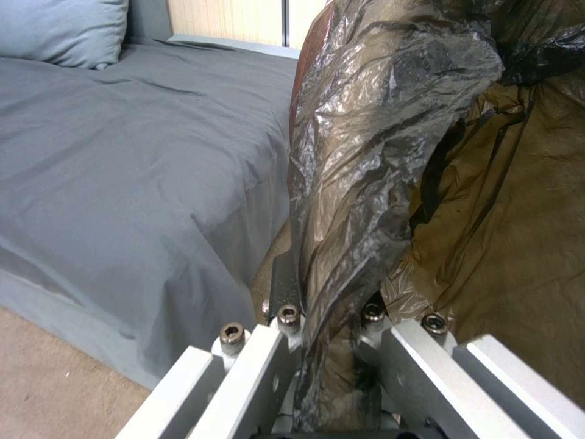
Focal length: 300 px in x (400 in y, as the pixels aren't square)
measured depth of the spot at (93, 80) (centimeters):
71.2
camera range to the spot at (273, 78) (centimeters):
73.3
depth excess of the spot at (95, 83) over the spot at (257, 238) (centimeters):
15.4
farther target (the spot at (171, 328), the spot at (242, 108)):
spot at (242, 108)
the spot at (257, 238) to the spot at (242, 108) straight line (centimeters):
21.4
depth reading for the spot at (87, 105) (centimeters):
61.0
